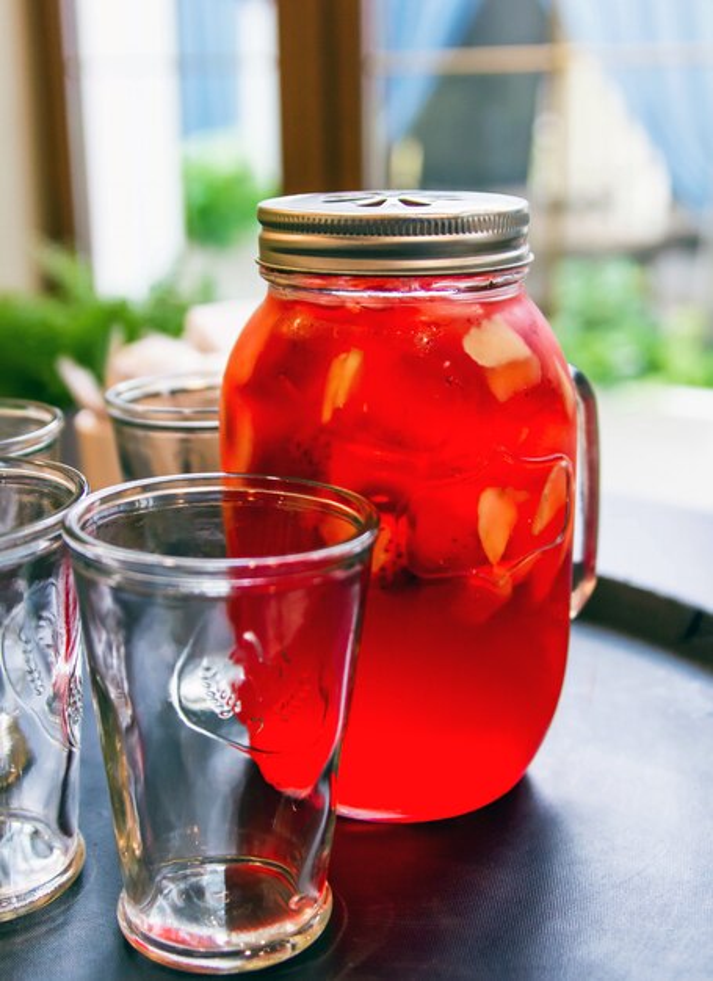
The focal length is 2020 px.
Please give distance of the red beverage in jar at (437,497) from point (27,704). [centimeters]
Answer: 14.3 cm.
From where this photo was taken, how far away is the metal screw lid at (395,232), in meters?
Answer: 0.610 m.
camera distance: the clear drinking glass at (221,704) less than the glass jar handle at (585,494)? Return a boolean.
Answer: True
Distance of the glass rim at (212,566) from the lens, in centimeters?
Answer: 56.1 cm.
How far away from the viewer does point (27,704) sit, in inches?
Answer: 24.7 in.
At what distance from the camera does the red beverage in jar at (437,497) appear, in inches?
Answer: 24.9 in.
